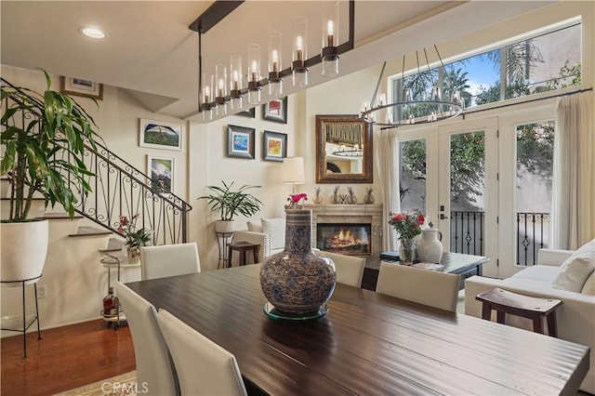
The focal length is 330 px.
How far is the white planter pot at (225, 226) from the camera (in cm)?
516.0
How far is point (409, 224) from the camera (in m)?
3.336
